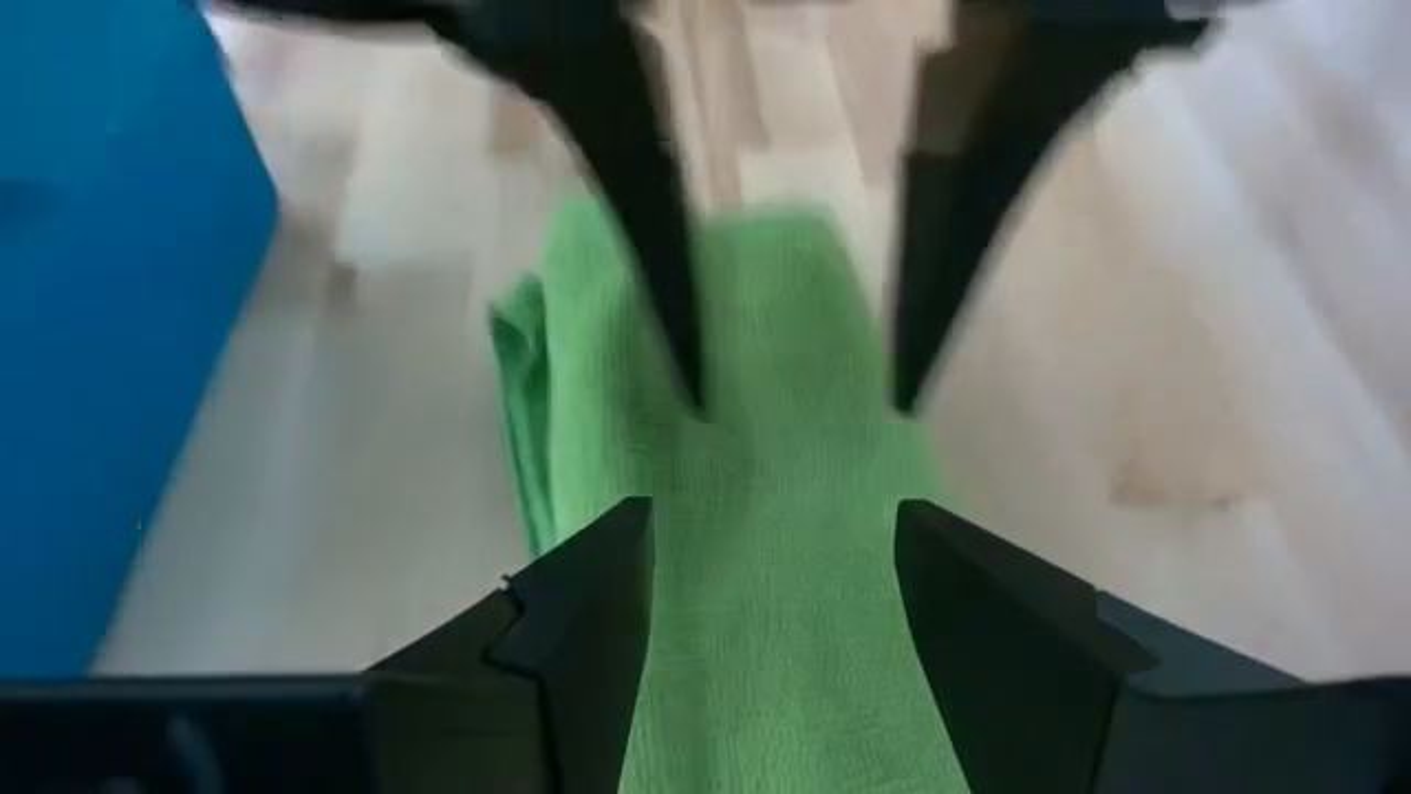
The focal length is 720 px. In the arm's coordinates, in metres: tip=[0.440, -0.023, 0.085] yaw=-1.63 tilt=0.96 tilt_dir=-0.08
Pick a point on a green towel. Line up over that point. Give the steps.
Green towel: pixel (785, 706)
Going straight down, the gripper lands at: (753, 635)
Error right in the picture ≈ 0.006 m
Error up in the picture ≈ -0.015 m
Picture right, in the arm's axes = (cos(yaw), sin(yaw)) = (cos(-1.63), sin(-1.63)) = (-0.059, -0.998)
Picture up, in the arm's axes = (-sin(yaw), cos(yaw)) = (0.998, -0.059)
Move = error right × picture right + error up × picture up = 0.006 × (-0.059, -0.998) + (-0.015) × (0.998, -0.059) = (-0.015, -0.005) m
New position = tip + move = (0.440, -0.023) + (-0.015, -0.005) = (0.425, -0.028) m
Length of the move = √((-0.015)² + (-0.005)²) = 0.016 m
Lined up before moving (within 0.02 m)? 0.016 < 0.02, so yes
